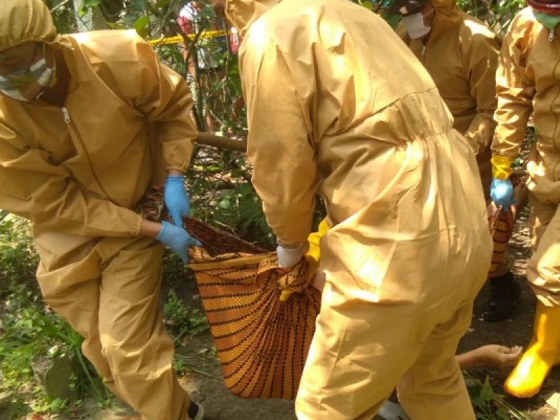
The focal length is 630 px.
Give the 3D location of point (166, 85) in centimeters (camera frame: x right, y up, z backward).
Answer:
(-49, 54, -274)

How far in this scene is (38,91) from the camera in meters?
2.37

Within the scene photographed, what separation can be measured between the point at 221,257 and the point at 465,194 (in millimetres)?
959

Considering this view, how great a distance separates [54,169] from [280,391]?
1.26 meters

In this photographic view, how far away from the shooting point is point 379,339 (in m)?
1.82

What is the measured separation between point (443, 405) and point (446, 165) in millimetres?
908

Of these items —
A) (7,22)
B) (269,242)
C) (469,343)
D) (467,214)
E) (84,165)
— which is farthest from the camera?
(269,242)

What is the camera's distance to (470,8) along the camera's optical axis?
4.88 m

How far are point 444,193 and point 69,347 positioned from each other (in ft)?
8.11

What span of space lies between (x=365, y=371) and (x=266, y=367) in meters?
0.65

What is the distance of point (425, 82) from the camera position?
191 cm

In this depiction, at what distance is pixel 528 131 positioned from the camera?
5748mm

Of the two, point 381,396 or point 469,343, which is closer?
point 381,396

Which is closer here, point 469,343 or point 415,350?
point 415,350

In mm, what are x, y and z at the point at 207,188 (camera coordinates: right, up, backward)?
(-486, 150, -4287)

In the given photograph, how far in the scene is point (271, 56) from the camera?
1.76 metres

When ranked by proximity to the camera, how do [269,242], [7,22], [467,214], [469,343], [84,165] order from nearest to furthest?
[467,214], [7,22], [84,165], [469,343], [269,242]

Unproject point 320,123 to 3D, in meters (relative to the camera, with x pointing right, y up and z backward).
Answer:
(0.12, 0.25, -1.82)

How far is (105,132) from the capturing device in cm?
257

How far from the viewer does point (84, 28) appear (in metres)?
4.21

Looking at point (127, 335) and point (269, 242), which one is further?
point (269, 242)

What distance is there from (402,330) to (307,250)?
54 centimetres

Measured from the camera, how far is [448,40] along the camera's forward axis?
11.0 feet
